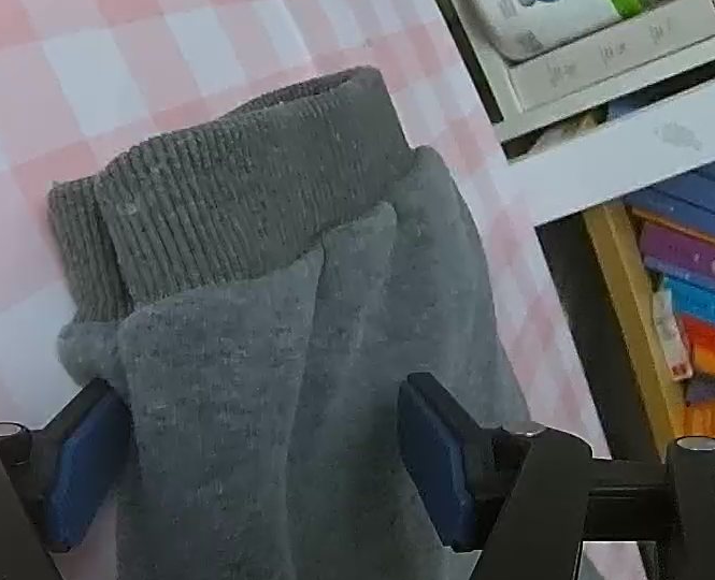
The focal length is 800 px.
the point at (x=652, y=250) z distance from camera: 52 cm
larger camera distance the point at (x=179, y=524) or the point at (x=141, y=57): the point at (x=141, y=57)
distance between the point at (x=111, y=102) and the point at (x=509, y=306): 25 cm
